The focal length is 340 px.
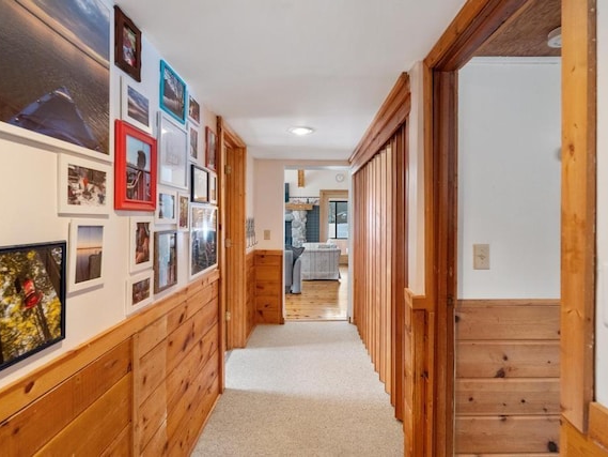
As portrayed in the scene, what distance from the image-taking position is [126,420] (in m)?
1.27

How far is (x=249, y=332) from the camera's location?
3759 mm

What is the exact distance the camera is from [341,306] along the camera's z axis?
16.2ft

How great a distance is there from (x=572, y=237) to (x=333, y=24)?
110 cm

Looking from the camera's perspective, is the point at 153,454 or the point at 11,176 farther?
the point at 153,454

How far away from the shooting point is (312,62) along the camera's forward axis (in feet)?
5.31

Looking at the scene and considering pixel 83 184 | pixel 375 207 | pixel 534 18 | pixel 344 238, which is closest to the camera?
pixel 83 184

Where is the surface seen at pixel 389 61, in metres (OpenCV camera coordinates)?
(0.41, -0.80, 1.59)

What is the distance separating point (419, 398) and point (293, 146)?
2635mm

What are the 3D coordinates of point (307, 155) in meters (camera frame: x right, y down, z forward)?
(0.04, -0.85, 3.95)

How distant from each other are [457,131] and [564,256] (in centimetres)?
95

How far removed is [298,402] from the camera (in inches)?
94.1

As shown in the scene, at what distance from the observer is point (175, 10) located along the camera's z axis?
1234 millimetres

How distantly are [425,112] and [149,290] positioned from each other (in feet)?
4.74

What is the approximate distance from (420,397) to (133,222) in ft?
4.83

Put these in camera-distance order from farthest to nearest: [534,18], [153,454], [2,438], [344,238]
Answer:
[344,238], [153,454], [534,18], [2,438]

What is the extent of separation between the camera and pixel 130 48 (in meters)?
1.29

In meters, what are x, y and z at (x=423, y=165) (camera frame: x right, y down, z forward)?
(0.56, -0.29, 1.54)

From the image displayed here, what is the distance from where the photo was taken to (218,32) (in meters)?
1.37

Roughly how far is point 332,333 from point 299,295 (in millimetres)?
1937

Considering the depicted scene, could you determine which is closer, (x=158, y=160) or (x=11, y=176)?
(x=11, y=176)

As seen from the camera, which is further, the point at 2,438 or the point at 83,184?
the point at 83,184

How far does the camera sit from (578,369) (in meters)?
0.67
